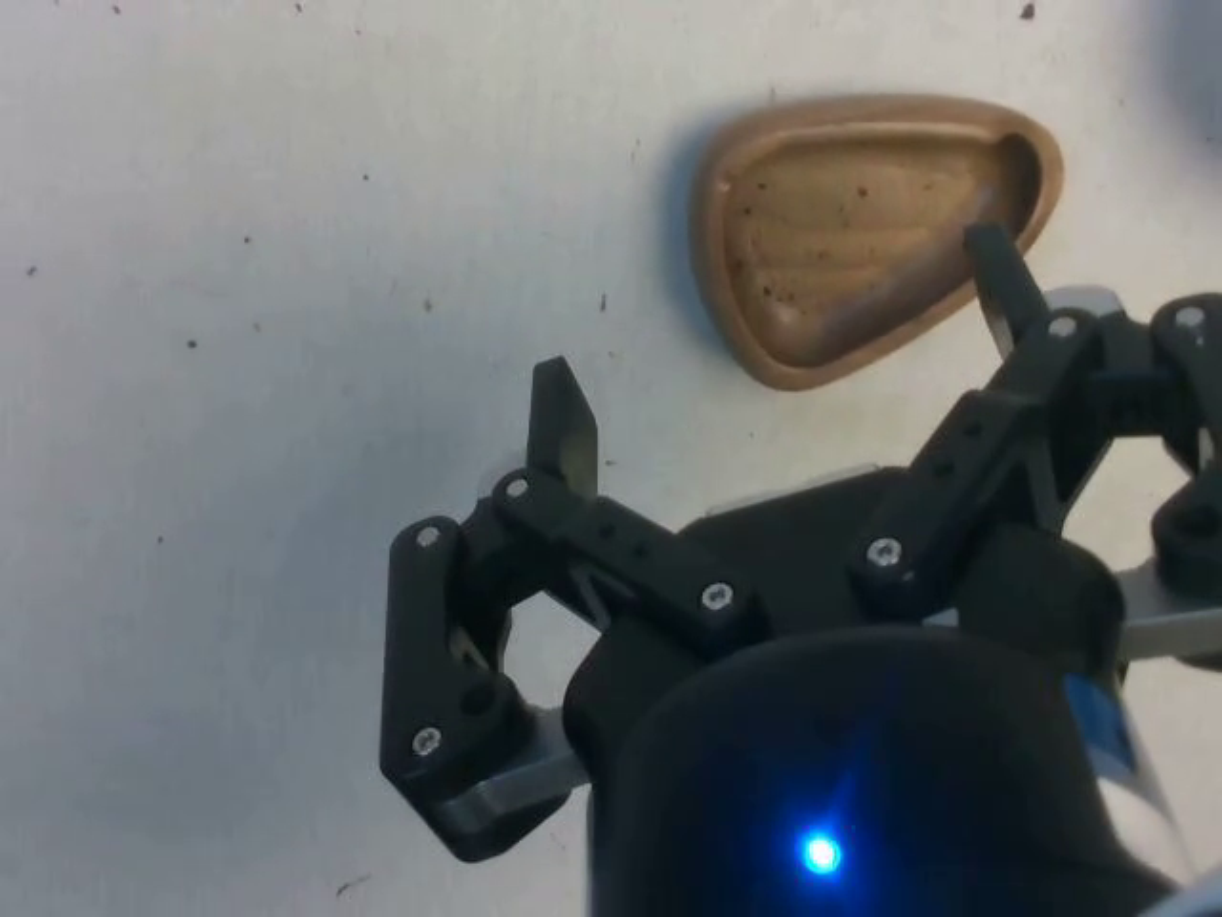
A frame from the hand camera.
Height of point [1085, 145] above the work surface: 0.000m
